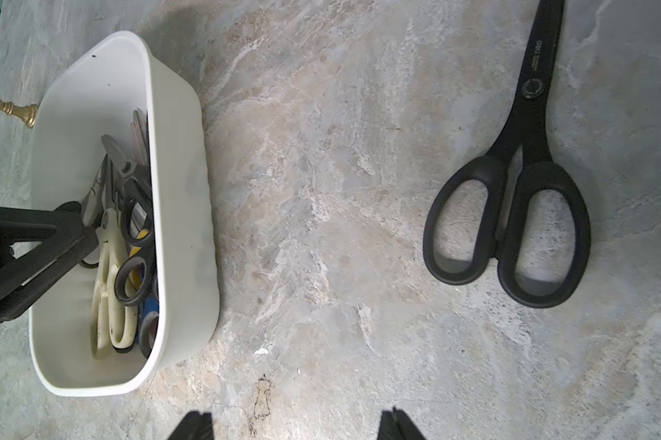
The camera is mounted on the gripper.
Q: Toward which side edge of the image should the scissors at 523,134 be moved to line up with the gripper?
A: left
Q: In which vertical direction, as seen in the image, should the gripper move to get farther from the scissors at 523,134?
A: down
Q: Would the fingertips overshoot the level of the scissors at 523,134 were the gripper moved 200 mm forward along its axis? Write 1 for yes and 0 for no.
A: 1
